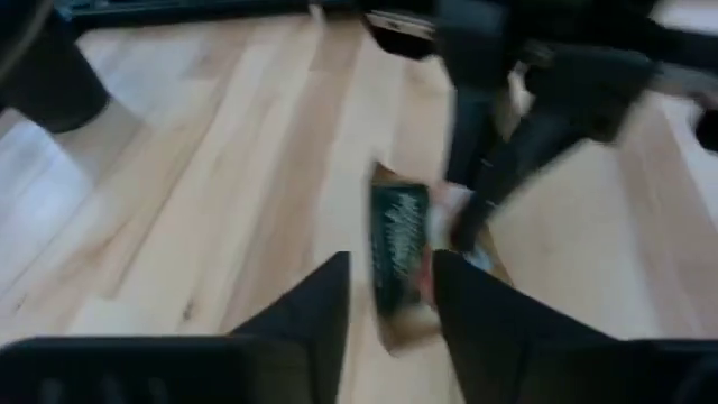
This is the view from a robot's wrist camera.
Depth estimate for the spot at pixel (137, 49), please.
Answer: 39.5 cm
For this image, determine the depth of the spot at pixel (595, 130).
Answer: 12.4 cm
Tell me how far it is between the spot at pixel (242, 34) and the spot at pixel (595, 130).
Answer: 36.2 cm
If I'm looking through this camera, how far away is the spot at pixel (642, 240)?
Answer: 18.9 cm
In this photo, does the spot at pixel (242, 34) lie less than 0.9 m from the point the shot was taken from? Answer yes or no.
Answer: Yes
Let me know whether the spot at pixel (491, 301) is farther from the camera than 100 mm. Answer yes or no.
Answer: No
